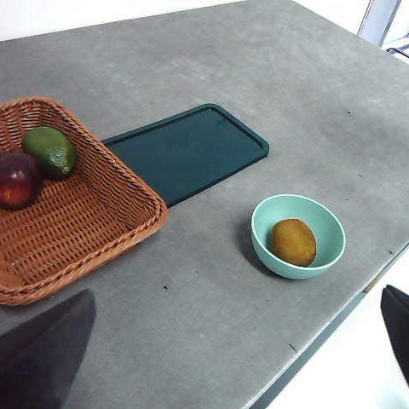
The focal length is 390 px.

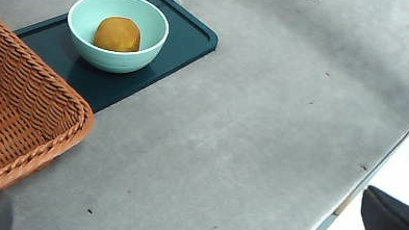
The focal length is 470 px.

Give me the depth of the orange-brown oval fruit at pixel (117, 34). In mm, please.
Somewhere near 563mm.
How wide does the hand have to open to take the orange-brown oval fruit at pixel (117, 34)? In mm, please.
About 54mm.
